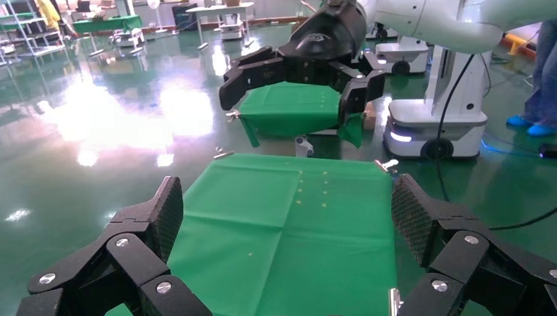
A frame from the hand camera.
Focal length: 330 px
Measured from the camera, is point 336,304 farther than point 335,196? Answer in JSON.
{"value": false}
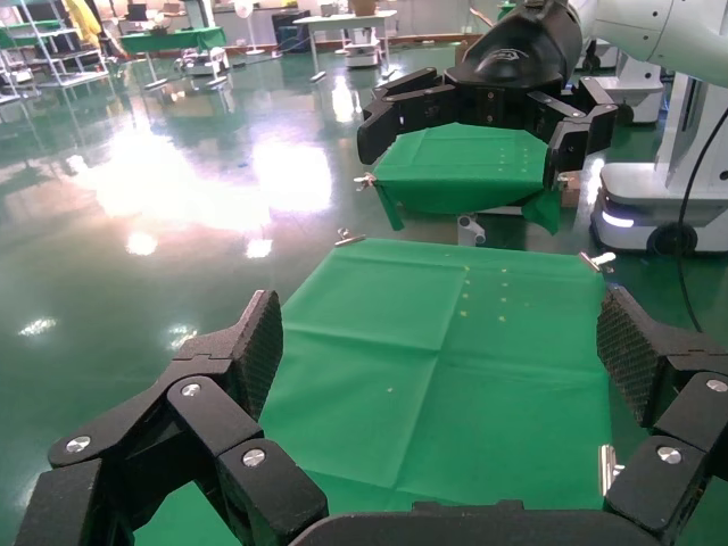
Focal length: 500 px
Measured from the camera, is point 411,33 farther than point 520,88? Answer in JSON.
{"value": true}
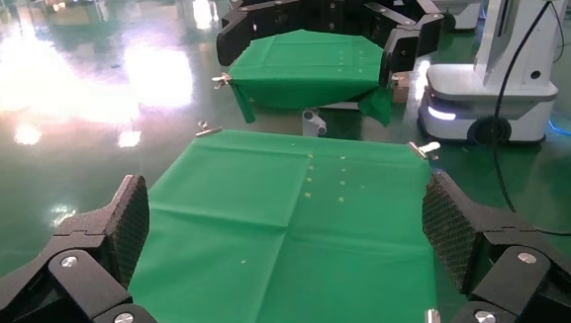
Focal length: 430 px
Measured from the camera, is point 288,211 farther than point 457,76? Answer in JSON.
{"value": false}
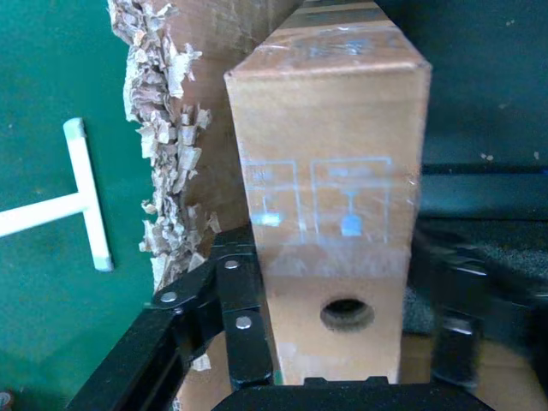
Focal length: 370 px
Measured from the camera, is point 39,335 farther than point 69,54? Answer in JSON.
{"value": true}
